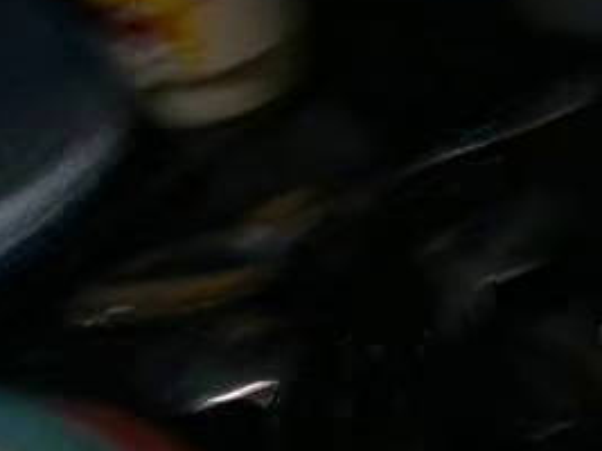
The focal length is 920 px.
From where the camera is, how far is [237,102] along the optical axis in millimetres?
360

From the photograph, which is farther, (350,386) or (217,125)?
(217,125)

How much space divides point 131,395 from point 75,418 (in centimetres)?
2.8

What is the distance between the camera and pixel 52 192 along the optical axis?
33.2 centimetres

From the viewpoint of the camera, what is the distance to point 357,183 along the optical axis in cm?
30.7

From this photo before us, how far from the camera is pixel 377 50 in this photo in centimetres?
38.6

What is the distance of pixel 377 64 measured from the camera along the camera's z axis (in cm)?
37.7

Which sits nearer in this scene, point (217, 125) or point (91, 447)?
point (91, 447)

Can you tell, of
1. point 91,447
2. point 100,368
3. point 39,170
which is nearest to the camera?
point 91,447

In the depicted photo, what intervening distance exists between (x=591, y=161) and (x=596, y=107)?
0.034m

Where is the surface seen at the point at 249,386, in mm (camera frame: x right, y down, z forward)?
(-13, 41, 240)

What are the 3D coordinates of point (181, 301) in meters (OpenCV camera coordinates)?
(-0.034, 0.022, 0.281)

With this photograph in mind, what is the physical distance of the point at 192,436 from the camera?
9.07 inches

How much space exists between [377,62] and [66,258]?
0.481 ft

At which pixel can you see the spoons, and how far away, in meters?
(291, 249), 0.287 meters

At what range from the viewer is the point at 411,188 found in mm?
295

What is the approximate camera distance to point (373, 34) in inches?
15.71

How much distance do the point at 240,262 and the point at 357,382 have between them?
0.193 meters
